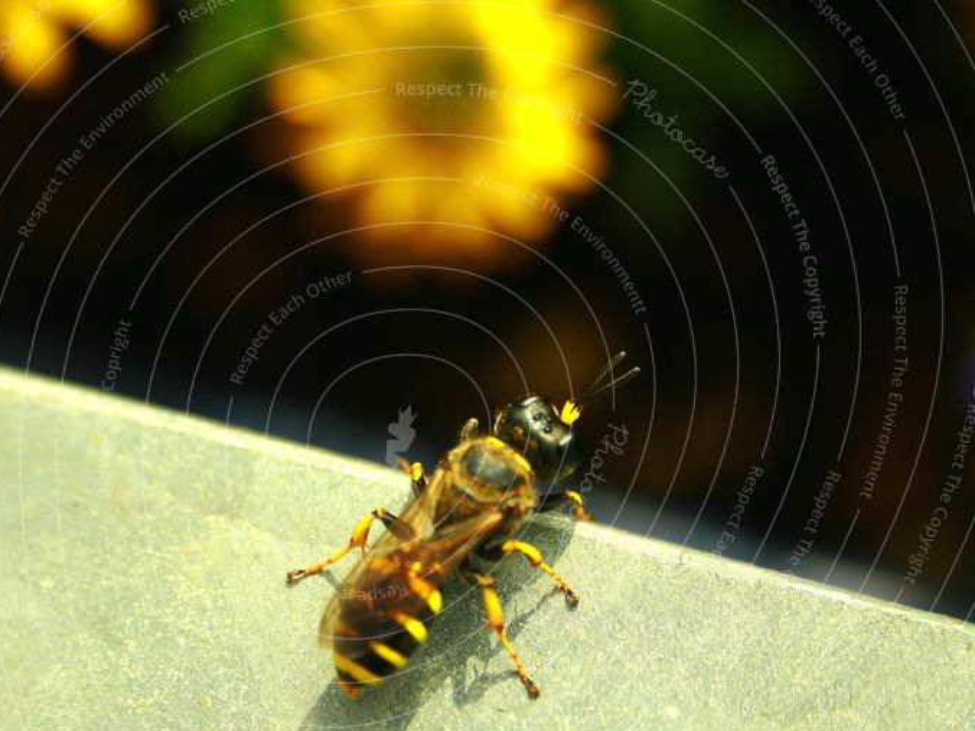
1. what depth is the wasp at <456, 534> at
4.5 centimetres
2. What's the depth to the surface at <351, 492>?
4.9 centimetres
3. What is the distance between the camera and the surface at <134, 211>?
5.1 centimetres
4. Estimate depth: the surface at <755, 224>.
5.0 centimetres
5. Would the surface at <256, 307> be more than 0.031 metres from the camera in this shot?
yes
